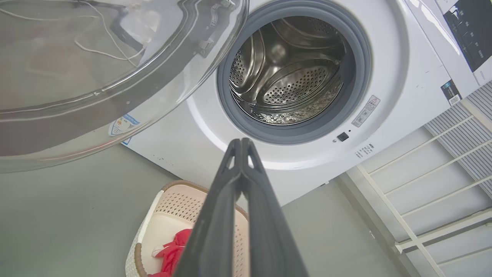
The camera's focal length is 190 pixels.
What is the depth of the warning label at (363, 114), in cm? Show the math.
Physical span ≈ 8.2 cm
Edges: (355, 126), (376, 97)
Span in the image = √((376 - 355)² + (126 - 97)²) = 36 px
Depth = focal length × physical span / span in the image = 190 × 8.2 / 36 = 43.3 cm
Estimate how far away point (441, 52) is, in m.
0.353
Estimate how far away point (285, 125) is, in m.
0.549
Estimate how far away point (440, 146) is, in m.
1.555
